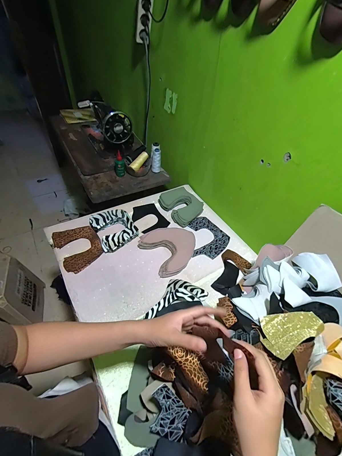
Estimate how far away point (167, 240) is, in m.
0.697
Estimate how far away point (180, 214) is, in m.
0.821
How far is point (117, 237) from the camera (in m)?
0.712
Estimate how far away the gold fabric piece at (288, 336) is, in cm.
42.9
